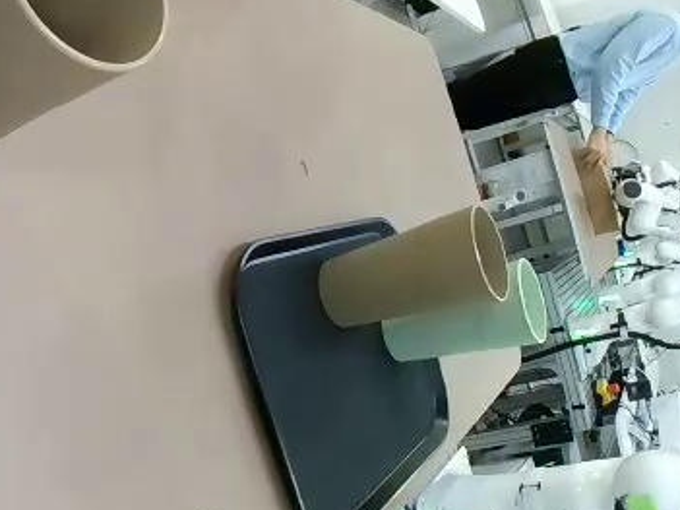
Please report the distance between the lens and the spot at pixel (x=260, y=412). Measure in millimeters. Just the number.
524
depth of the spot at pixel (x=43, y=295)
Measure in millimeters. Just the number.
380
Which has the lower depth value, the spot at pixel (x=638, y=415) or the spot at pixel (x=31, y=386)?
spot at pixel (x=31, y=386)
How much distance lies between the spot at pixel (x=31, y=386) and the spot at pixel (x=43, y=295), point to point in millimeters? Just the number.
54
